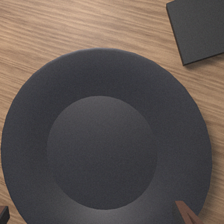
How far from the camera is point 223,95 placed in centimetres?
19.2

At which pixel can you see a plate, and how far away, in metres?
[104,142], 0.209 metres

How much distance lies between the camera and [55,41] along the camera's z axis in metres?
0.22

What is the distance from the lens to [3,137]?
21.2 cm

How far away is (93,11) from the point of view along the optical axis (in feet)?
0.70

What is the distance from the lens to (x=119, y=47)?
0.21 meters

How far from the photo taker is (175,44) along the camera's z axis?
0.653 ft

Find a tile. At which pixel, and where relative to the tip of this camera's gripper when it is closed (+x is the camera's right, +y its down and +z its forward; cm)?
(208,28), offset (9.3, -12.7, 5.8)

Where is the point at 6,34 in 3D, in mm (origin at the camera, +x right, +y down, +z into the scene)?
(-116, -85, 233)

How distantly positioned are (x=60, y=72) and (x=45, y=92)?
2.5cm

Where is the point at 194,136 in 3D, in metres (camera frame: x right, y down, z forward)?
(0.067, 0.020, 0.180)

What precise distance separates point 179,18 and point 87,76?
95 mm

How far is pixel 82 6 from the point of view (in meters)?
0.21

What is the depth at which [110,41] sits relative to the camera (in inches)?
8.28

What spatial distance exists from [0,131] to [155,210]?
0.18 metres

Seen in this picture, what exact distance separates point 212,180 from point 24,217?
0.18 metres
